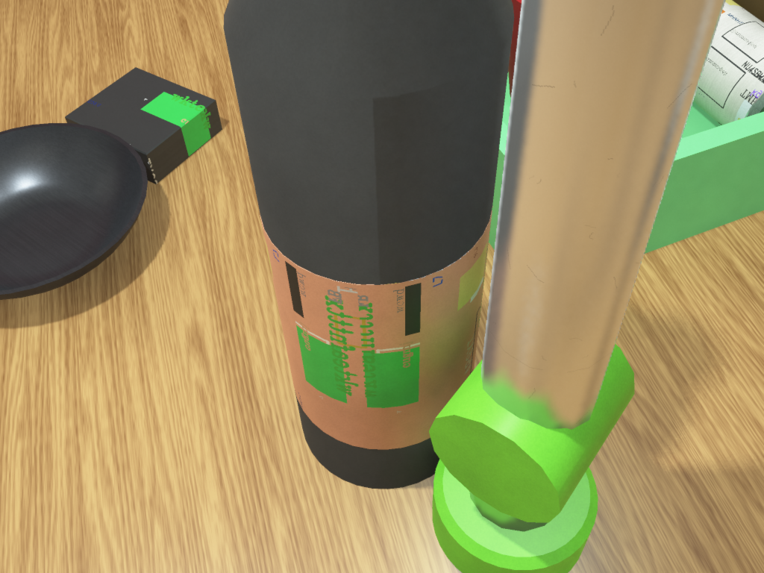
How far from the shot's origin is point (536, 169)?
19.2 centimetres

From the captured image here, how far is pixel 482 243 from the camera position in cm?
28.7

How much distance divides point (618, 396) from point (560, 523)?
7.7 cm

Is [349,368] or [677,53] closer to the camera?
[677,53]

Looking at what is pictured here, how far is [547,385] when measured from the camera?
0.251m

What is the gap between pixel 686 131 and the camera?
1.822ft

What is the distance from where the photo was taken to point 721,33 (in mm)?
525

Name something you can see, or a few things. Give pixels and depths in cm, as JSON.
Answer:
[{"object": "box", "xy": [152, 119], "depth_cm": 53.9}]

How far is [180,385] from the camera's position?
0.430 meters

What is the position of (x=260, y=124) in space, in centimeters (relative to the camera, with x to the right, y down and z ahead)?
(-3.7, -4.9, 23.6)

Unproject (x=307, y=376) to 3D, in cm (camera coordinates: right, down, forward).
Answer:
(-3.2, 3.8, 33.6)

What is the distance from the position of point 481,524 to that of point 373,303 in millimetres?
123

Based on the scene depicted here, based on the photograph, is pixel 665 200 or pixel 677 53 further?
pixel 665 200

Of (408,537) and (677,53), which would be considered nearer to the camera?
(677,53)

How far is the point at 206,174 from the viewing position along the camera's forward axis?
0.542 m

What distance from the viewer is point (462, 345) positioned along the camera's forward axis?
324mm

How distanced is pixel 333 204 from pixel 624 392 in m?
0.135

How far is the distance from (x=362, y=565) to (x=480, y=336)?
146 millimetres
